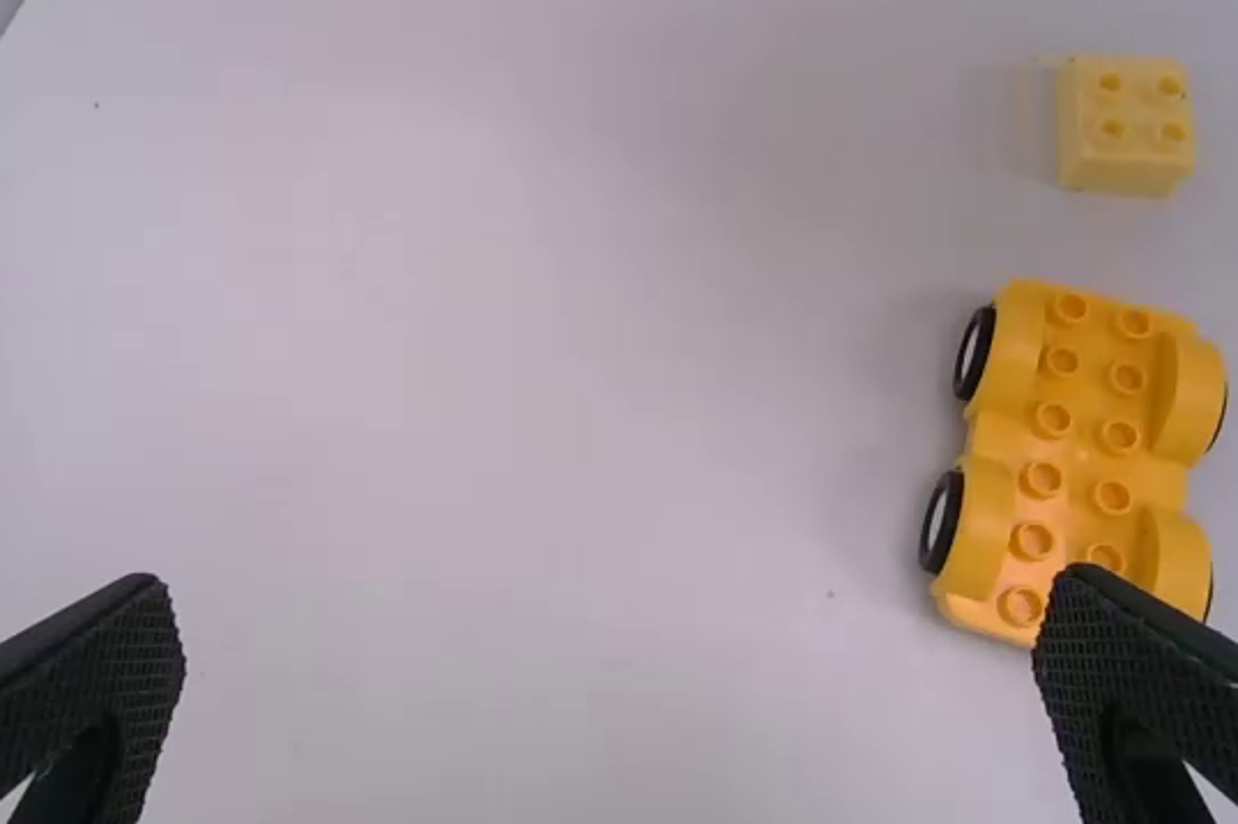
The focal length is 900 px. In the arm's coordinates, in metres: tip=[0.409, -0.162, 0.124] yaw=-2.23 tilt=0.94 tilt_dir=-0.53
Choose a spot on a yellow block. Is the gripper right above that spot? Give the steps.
Yellow block: at (1126, 130)
Going straight down, the gripper lands at: (711, 695)
Offset right in the image ≈ 0.133 m
Offset up in the image ≈ 0.151 m
Image right, in the arm's axes = (cos(yaw), sin(yaw)) = (cos(-2.23), sin(-2.23)) = (-0.612, -0.790)
Image up, in the arm's axes = (-sin(yaw), cos(yaw)) = (0.790, -0.612)
Move = offset right × image right + offset up × image up = 0.133 × (-0.612, -0.790) + 0.151 × (0.790, -0.612) = (0.038, -0.197) m
Goal = tip + move = (0.409, -0.162) + (0.038, -0.197) = (0.447, -0.359) m
Length of the move = √(0.038² + (-0.197)²) = 0.201 m
Lined up (within 0.02 m)? 0.201 ≥ 0.02, so no
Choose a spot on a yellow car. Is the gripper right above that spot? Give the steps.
Yellow car: at (1068, 445)
Going straight down, the gripper lands at: (711, 695)
Offset right in the image ≈ 0.096 m
Offset up in the image ≈ 0.057 m
Image right, in the arm's axes = (cos(yaw), sin(yaw)) = (cos(-2.23), sin(-2.23)) = (-0.612, -0.790)
Image up, in the arm's axes = (-sin(yaw), cos(yaw)) = (0.790, -0.612)
Move = offset right × image right + offset up × image up = 0.096 × (-0.612, -0.790) + 0.057 × (0.790, -0.612) = (-0.014, -0.111) m
Goal = tip + move = (0.409, -0.162) + (-0.014, -0.111) = (0.395, -0.273) m
Length of the move = √((-0.014)² + (-0.111)²) = 0.112 m
Lined up (within 0.02 m)? 0.112 ≥ 0.02, so no
